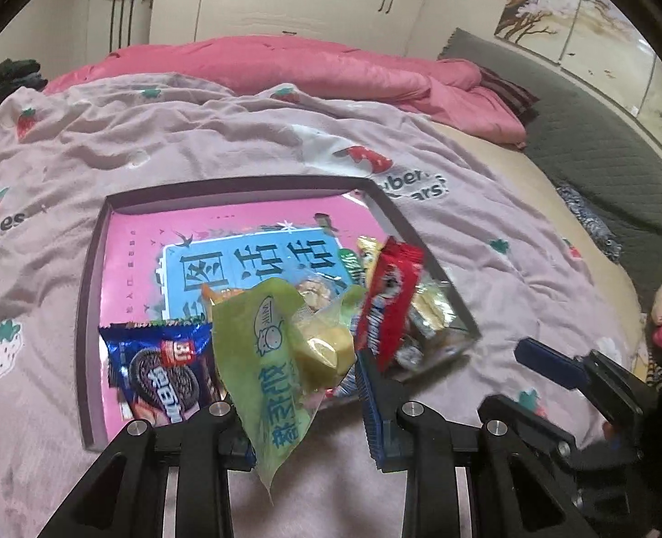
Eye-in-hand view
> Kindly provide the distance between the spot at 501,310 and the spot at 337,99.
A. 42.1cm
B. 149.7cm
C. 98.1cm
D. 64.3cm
D. 64.3cm
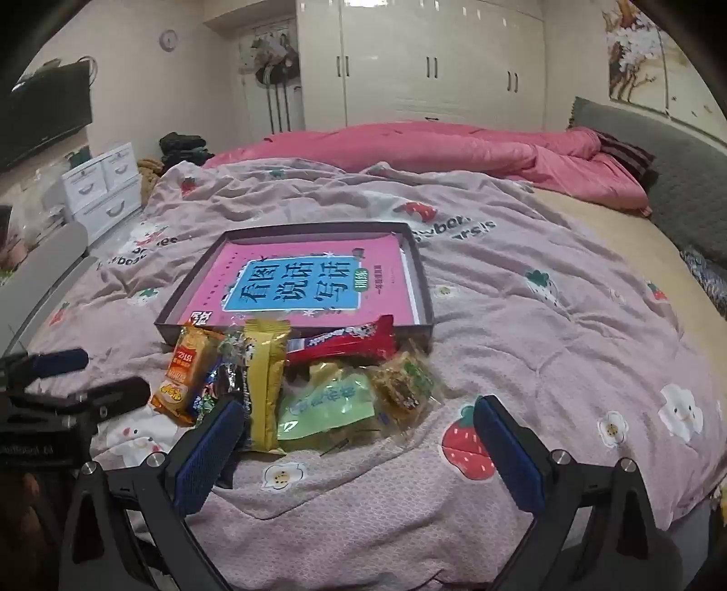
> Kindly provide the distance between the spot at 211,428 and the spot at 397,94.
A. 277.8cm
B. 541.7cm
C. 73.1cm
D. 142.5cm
A. 277.8cm
